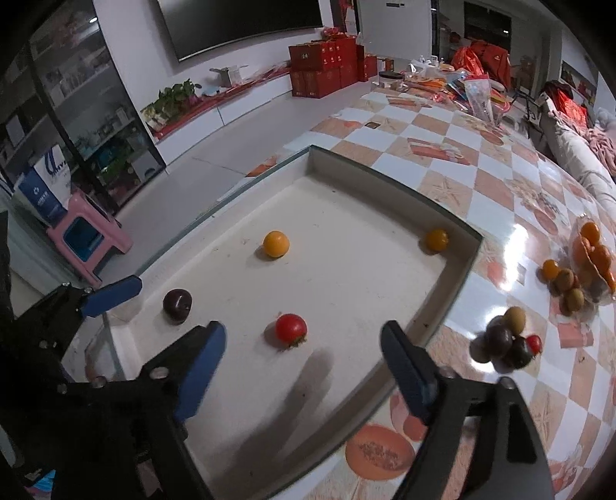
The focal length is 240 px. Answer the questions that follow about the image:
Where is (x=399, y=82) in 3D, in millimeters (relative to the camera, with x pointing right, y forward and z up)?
(361, 632, 673)

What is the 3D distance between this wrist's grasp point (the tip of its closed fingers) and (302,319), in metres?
0.03

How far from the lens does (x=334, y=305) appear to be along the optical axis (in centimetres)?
17.9

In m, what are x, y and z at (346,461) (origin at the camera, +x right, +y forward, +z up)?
(0.030, 0.117, -0.136)

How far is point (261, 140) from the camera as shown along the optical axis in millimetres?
1438

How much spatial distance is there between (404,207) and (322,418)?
0.637 ft

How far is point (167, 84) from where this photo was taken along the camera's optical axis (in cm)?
116.4

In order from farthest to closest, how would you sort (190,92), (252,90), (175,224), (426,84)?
(252,90) → (190,92) → (175,224) → (426,84)

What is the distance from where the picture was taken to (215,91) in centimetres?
147.1

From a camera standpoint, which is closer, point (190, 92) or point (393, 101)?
point (393, 101)

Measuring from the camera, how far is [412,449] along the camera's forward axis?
113 millimetres

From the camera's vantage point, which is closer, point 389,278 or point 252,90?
point 389,278

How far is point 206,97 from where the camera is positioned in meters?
1.43

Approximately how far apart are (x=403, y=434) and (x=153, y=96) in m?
2.04

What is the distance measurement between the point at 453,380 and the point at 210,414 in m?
0.16

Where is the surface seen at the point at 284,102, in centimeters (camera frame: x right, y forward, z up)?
(-16.6, 182.3, 149.3)

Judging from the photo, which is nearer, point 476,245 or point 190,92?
point 476,245

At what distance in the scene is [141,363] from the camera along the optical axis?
0.17 meters

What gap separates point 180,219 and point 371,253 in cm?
119.6

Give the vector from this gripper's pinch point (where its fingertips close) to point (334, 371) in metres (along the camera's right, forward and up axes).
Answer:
(0.021, 0.022, -0.039)

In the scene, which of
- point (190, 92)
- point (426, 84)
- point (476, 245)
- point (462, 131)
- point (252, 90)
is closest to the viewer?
point (476, 245)

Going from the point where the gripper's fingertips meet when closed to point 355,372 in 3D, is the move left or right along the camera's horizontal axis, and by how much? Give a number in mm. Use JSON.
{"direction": "right", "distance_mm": 36}

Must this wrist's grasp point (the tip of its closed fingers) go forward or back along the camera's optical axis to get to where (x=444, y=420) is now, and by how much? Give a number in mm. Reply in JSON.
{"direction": "back", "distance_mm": 82}

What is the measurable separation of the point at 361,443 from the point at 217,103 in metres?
1.96

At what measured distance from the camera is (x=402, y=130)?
1.045ft

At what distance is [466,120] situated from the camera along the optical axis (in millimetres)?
323

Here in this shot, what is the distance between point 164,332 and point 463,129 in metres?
0.54
